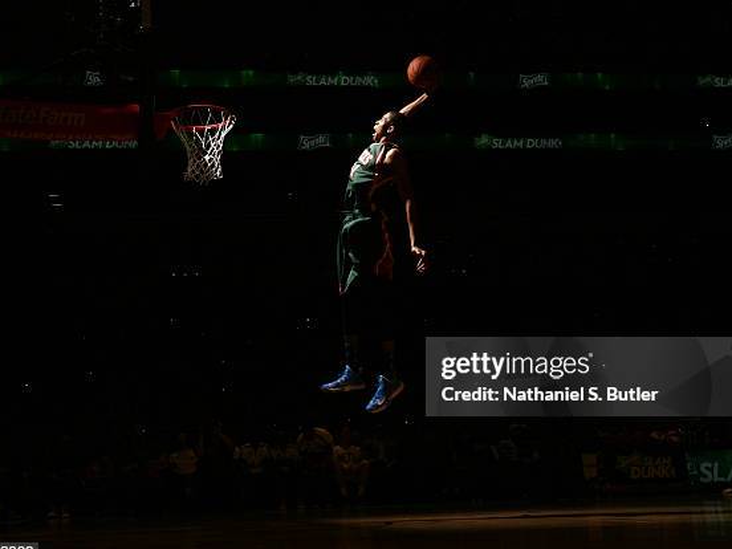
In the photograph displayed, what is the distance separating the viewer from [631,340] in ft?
66.8

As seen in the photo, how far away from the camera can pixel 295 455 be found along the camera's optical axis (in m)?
17.9

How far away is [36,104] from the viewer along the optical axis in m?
15.7

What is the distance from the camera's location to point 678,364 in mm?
20533

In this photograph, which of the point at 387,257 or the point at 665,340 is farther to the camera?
the point at 665,340

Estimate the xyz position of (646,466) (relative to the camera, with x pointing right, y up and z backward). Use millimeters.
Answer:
(4442, -3035, -20098)

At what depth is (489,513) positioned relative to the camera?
1522 centimetres

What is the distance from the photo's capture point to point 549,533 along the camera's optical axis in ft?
38.1

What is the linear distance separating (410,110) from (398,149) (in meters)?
0.36

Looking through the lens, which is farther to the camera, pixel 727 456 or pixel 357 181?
pixel 727 456

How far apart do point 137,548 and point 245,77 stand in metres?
14.6

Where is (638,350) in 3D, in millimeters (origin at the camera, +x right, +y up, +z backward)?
(4380, -1226, -20401)

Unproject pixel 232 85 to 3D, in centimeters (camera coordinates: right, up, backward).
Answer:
(-257, 364, -2441)

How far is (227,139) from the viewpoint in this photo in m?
24.8

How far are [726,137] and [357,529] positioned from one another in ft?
51.7

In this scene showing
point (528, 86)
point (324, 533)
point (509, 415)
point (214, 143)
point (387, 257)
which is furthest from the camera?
point (528, 86)

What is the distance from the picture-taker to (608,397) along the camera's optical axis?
20.2 meters

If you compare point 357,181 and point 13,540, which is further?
point 13,540

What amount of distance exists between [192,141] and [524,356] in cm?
727

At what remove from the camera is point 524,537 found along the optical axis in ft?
36.7

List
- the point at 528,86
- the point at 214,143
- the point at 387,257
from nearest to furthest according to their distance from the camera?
the point at 387,257 → the point at 214,143 → the point at 528,86

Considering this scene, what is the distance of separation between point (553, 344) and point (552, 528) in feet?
26.4

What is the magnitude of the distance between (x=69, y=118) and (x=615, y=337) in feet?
30.6
